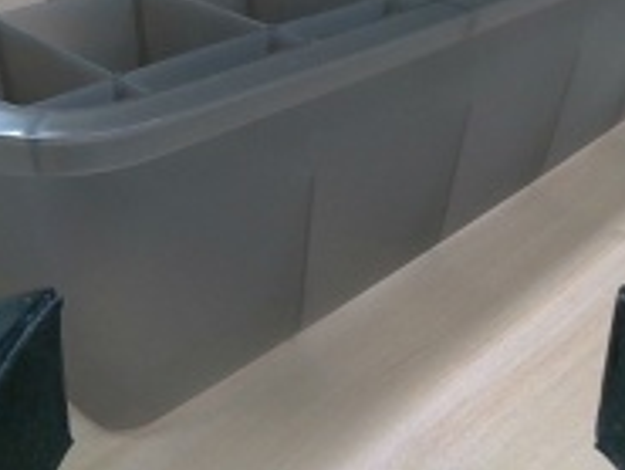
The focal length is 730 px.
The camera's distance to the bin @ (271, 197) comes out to 15.3 cm.
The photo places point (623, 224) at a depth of 24.2 cm.
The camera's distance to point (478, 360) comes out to 18.7 cm.
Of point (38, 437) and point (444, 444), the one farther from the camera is point (444, 444).
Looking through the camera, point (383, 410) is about 17.0 cm away.
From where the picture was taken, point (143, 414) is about 15.9 cm away.
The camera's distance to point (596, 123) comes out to 27.8 cm.
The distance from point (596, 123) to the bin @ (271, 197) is 17.1 cm.
